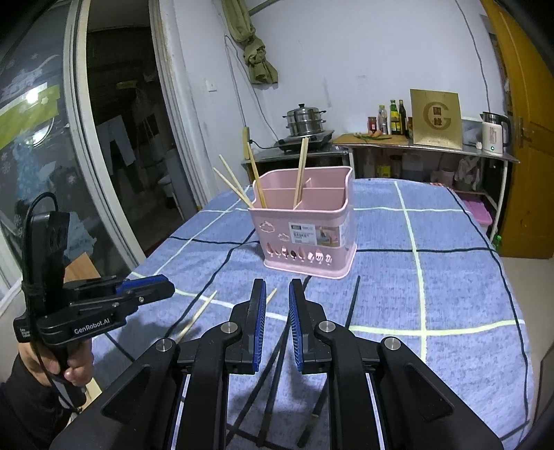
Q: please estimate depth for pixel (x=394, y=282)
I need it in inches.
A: 10.2 inches
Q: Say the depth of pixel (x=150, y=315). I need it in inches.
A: 11.9 inches
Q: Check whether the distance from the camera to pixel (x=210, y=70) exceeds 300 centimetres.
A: no
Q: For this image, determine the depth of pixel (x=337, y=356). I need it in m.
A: 0.061 metres
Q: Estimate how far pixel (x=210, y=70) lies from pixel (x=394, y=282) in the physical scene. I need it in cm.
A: 151.6 centimetres
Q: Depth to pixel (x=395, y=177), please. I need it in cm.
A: 130.5 centimetres
